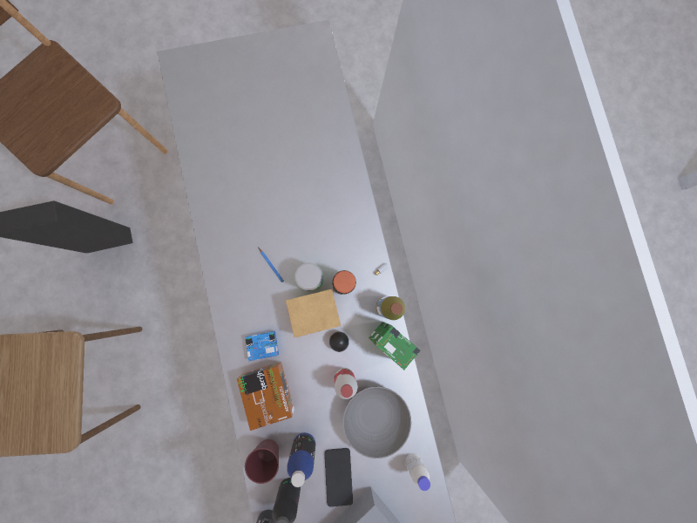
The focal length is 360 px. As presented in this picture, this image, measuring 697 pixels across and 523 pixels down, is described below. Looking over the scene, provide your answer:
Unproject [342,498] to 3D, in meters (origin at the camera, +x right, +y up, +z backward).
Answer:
(-0.016, -0.658, -0.996)

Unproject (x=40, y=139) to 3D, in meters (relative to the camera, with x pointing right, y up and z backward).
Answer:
(-1.224, 0.483, -1.424)

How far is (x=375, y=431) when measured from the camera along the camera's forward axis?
3.350ft

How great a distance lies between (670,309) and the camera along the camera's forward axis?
1962mm

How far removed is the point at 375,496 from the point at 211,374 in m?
1.128

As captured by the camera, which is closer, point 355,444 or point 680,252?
point 355,444

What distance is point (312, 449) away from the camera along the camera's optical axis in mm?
936

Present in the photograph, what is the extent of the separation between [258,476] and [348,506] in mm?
277

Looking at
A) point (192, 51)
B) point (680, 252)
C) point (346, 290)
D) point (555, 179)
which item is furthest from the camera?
point (680, 252)

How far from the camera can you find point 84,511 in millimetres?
1711

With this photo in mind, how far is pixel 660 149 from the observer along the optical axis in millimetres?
2058

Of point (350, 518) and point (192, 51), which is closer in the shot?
point (350, 518)

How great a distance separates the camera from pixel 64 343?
1.349 m

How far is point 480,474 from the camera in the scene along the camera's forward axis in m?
1.521

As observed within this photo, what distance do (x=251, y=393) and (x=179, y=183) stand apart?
1369 millimetres

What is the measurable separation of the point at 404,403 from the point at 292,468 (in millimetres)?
330

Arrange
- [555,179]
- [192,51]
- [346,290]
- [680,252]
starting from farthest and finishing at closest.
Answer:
[680,252] → [192,51] → [346,290] → [555,179]

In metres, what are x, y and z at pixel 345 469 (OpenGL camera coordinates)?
(-0.009, -0.583, -1.005)

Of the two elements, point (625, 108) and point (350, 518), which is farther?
point (625, 108)

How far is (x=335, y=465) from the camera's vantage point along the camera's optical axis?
3.295 feet

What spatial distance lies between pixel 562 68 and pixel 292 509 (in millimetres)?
1080

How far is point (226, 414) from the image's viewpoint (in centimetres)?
178.9

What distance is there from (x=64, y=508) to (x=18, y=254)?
1261mm
